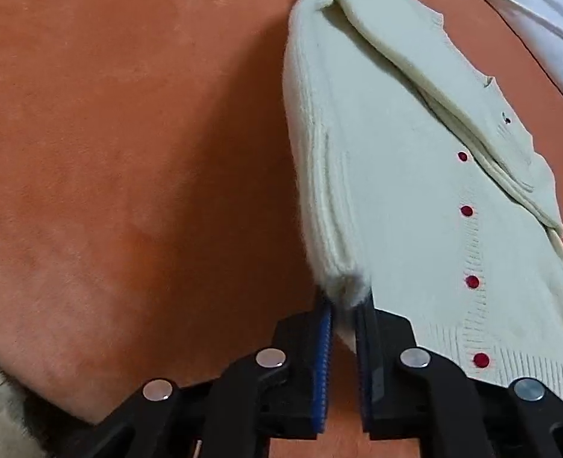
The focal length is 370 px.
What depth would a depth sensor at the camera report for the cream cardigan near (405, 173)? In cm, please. 30.3
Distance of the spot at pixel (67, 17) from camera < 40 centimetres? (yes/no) Yes
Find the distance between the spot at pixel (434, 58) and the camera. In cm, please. 38.6
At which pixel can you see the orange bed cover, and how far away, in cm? (74, 70), 17.8 centimetres
